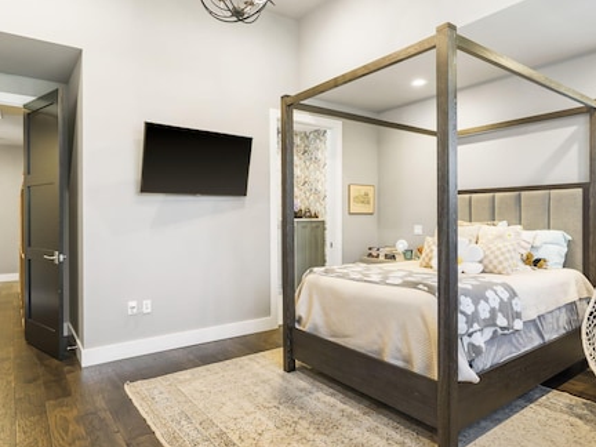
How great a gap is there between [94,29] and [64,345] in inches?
106

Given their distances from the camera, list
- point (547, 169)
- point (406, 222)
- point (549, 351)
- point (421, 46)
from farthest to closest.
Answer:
point (406, 222) > point (547, 169) > point (549, 351) > point (421, 46)

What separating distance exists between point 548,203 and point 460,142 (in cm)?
118

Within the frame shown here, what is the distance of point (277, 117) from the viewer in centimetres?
436

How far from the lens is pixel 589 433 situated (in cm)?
216

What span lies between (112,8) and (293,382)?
3389mm

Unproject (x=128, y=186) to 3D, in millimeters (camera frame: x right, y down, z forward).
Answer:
(-1459, -321, 3575)

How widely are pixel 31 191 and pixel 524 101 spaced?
4929 mm

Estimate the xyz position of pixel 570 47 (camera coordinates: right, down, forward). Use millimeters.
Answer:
(2239, -1443, 3140)

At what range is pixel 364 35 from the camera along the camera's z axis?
142 inches

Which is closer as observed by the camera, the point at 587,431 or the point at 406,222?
the point at 587,431

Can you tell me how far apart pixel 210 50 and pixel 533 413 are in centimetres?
397

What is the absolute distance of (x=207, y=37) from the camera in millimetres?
3926

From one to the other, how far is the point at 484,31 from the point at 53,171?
3.78 m

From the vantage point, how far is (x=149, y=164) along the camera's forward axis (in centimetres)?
355

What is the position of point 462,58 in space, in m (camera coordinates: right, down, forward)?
(1.45, -1.44, 3.40)

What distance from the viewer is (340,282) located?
9.31 feet

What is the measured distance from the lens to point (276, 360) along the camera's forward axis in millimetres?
3441

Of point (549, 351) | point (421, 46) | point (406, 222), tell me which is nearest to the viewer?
point (421, 46)

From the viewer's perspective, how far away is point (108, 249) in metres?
3.50

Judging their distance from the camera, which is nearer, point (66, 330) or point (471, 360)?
point (471, 360)

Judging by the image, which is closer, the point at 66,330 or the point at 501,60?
the point at 501,60

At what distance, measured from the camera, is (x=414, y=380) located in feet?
7.13
